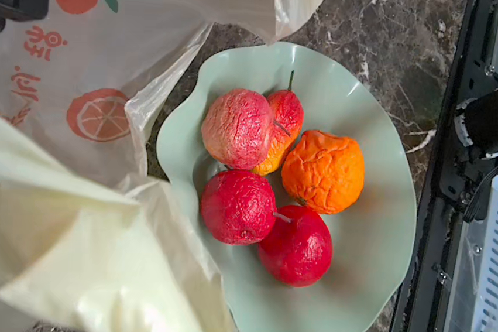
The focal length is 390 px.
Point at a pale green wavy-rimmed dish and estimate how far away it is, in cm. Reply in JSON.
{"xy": [282, 317], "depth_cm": 28.8}
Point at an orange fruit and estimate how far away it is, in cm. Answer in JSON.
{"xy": [325, 167], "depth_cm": 31.7}
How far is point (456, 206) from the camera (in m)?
0.436
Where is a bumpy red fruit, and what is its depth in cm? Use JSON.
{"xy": [239, 114], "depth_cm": 28.4}
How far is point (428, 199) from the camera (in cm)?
43.2
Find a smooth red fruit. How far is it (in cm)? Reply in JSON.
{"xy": [294, 250], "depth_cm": 29.8}
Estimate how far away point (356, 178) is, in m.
0.324
